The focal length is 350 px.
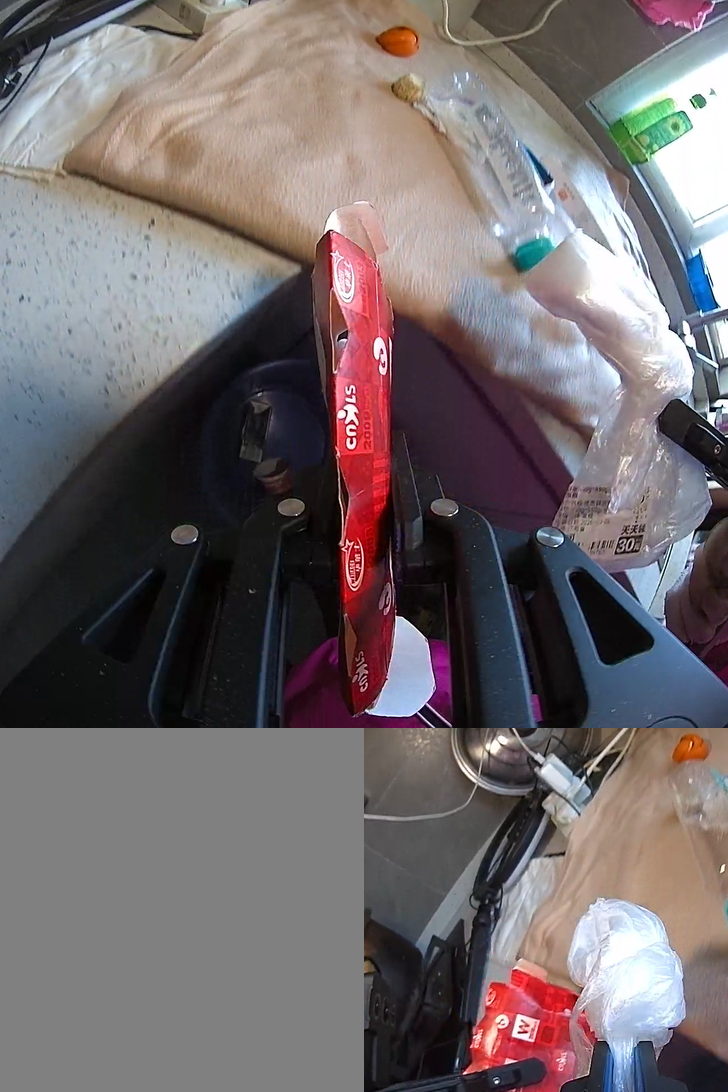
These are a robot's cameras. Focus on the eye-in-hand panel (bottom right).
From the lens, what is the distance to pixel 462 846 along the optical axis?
784 mm

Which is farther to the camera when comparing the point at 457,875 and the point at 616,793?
the point at 457,875

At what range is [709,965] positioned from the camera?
0.696ft

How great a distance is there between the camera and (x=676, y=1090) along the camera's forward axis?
0.080 metres

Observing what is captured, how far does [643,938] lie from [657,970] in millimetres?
17

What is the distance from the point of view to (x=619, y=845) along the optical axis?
1.279 ft

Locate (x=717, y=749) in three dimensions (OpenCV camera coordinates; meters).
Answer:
(0.191, -0.202, 0.349)

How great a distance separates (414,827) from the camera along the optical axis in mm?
739

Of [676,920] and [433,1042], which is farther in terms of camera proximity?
[433,1042]

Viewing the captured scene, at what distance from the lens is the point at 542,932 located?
0.421 meters

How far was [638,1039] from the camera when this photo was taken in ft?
0.367

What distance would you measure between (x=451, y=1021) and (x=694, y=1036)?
1.470ft

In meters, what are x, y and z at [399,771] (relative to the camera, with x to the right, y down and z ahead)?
(-0.335, -0.308, 0.673)

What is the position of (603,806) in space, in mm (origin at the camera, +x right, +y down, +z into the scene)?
(76, -147, 469)

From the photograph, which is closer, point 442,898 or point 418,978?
point 418,978

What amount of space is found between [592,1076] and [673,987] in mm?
47

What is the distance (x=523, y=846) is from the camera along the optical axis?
56.3 cm

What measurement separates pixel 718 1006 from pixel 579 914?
0.208m

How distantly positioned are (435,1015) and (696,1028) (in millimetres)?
487

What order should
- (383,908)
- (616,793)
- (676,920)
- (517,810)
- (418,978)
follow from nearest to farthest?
(676,920), (616,793), (418,978), (517,810), (383,908)

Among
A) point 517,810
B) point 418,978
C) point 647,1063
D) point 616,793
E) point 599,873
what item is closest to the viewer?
point 647,1063

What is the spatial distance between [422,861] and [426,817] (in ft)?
0.341

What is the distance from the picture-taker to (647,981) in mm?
118
